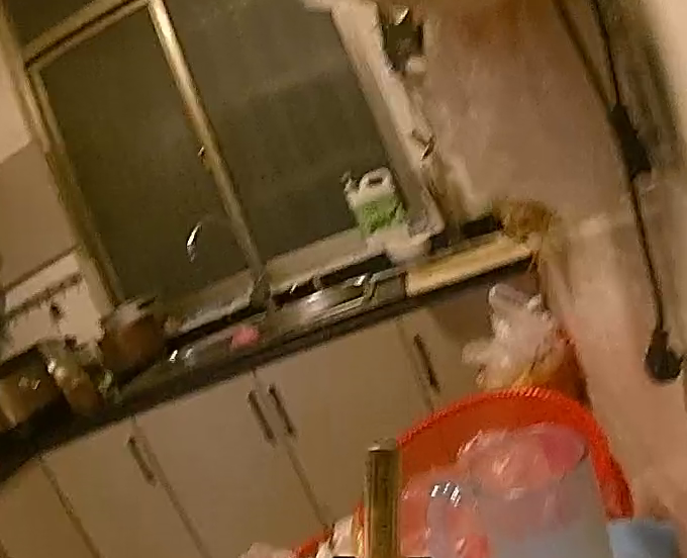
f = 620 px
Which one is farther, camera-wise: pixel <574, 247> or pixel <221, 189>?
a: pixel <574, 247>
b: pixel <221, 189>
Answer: b
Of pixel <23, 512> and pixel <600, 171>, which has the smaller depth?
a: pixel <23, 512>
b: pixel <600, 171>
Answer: b
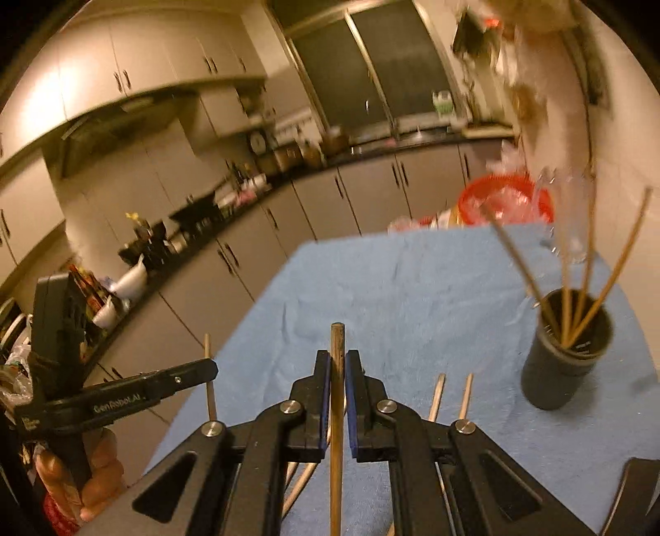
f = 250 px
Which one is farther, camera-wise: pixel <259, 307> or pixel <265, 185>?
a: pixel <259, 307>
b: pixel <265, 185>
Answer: b
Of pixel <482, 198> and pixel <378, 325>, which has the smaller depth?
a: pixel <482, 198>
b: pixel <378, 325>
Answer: b
